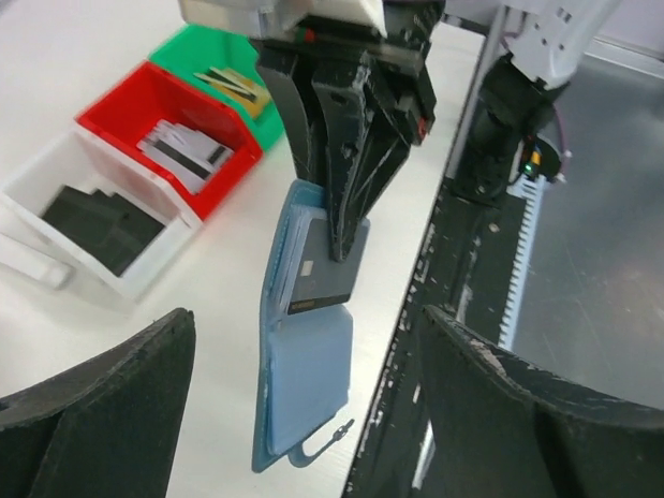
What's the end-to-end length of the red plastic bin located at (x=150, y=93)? 0.184 m.
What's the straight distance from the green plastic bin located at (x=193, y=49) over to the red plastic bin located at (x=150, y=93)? 0.087 m.
